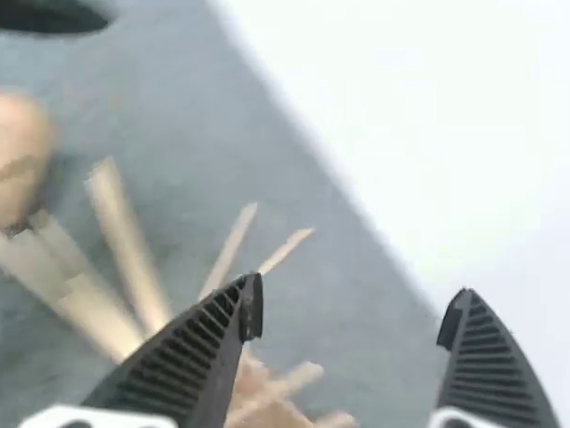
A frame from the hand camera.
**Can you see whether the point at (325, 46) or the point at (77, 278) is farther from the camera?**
The point at (325, 46).

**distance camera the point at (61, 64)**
Around 47.8 centimeters.

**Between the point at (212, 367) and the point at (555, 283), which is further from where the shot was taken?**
The point at (555, 283).

